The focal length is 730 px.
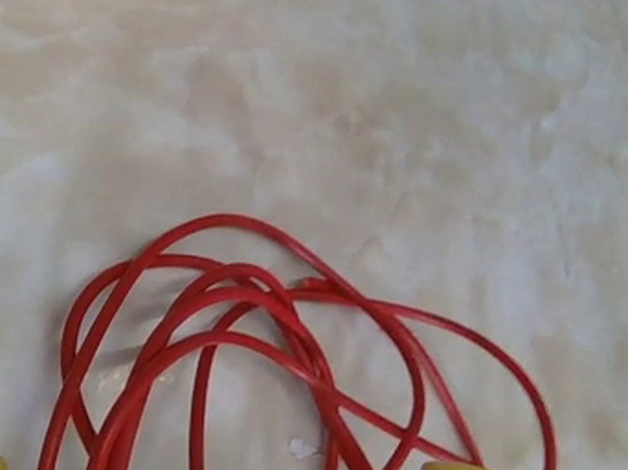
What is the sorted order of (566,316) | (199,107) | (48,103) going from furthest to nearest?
(566,316) > (199,107) > (48,103)

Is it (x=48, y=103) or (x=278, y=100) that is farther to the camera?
(x=278, y=100)

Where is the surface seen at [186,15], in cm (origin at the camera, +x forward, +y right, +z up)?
(20.0, -3.6, 6.2)

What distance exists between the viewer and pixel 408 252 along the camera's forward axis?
241 mm

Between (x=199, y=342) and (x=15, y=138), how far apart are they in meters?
0.062

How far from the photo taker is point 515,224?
0.953 feet

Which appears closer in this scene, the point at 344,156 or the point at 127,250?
the point at 127,250

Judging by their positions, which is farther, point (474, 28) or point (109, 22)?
point (474, 28)

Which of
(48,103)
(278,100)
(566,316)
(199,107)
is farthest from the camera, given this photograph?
(566,316)

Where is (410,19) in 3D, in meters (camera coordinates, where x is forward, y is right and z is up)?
(0.278, 0.035, 0.081)

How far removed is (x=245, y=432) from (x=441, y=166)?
131 mm

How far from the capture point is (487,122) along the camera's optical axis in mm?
296

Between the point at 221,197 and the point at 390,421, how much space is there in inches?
3.24

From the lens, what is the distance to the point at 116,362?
0.158m

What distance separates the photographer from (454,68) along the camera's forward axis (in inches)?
11.43

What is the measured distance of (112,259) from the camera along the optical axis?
165 millimetres

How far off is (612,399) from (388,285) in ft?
0.430

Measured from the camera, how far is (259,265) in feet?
0.640

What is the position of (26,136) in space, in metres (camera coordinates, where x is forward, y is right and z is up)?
(0.157, -0.065, 0.022)

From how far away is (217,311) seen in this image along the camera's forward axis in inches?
7.10

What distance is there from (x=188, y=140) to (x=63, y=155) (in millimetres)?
37

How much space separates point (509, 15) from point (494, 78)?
0.138ft

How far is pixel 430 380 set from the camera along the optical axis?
23.1 cm
